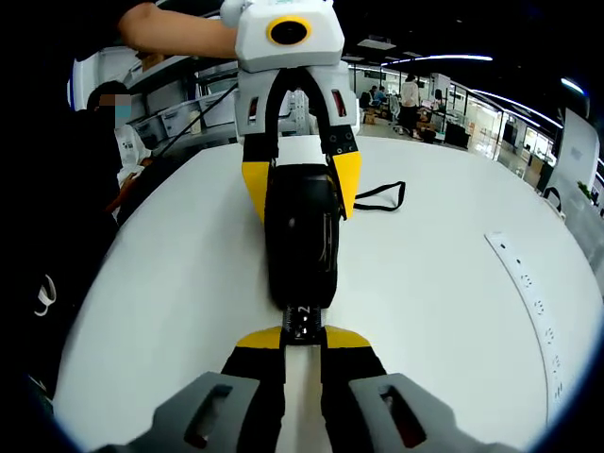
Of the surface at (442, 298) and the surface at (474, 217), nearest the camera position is the surface at (442, 298).
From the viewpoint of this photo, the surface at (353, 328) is 0.126 meters away.
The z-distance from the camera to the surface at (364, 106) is 4.549 meters.
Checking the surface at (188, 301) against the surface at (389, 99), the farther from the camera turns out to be the surface at (389, 99).
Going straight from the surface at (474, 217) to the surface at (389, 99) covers 5.489 meters.
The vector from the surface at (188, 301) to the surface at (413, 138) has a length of 4.361 meters.
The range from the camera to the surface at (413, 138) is 3.282 meters.
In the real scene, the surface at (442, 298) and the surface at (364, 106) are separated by 5.882 meters, point to point.
